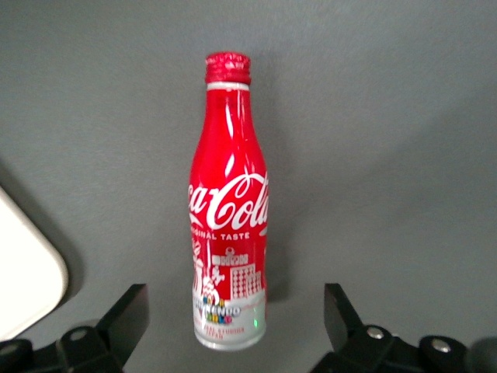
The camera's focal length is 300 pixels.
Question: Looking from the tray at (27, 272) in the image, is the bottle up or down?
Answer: up

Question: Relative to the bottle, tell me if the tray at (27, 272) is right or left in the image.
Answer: left

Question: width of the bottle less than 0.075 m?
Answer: Yes

